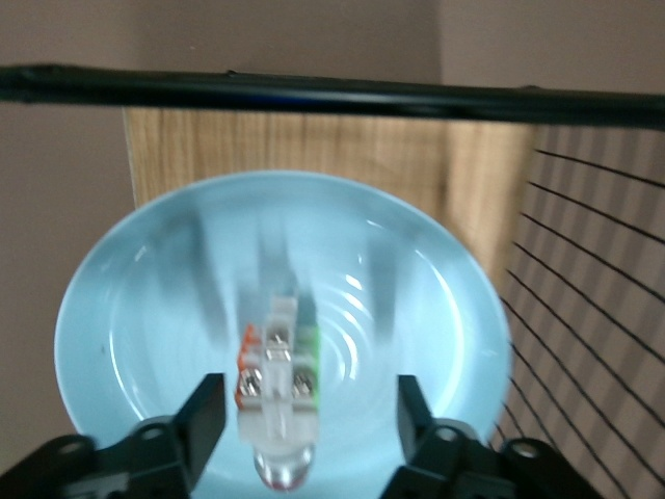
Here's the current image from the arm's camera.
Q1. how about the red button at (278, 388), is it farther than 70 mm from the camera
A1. Yes

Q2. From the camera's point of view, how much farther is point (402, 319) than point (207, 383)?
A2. 26 mm

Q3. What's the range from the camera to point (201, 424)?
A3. 129 mm

